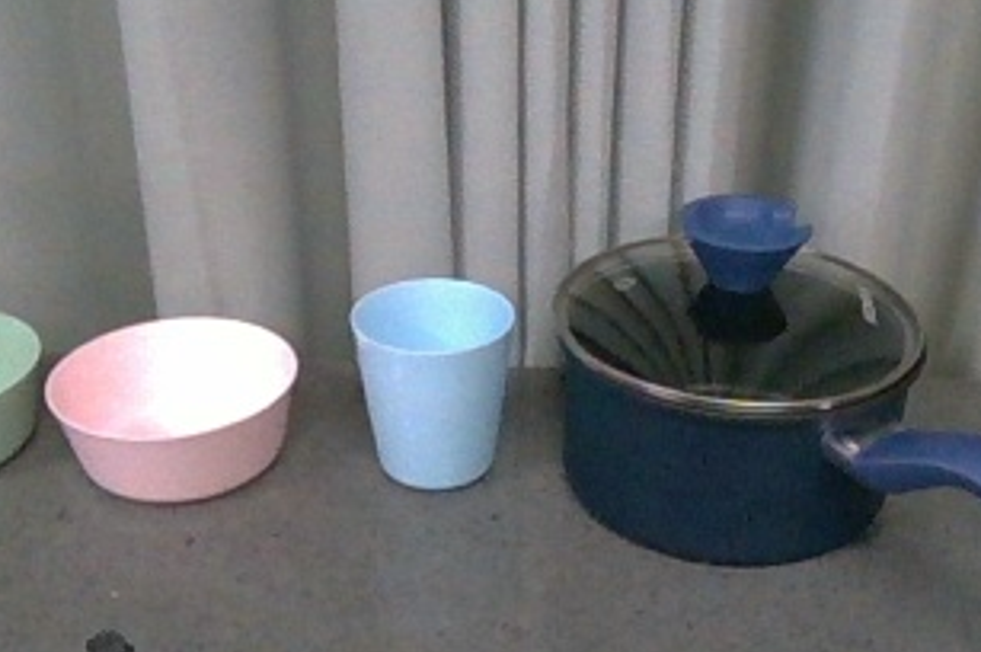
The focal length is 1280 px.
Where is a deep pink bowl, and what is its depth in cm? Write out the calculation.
Pixel: (135, 381)
Opposite edges: (52, 409), (285, 409)
Apparent size = 285 - 52 = 233 px
Physical size: about 11.0 cm
Depth = focal length * physical size / apparent size = 1280 * 11.0 / 233 = 60.4 cm
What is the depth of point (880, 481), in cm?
50.8
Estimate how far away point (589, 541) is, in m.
0.572
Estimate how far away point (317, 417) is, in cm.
65.9
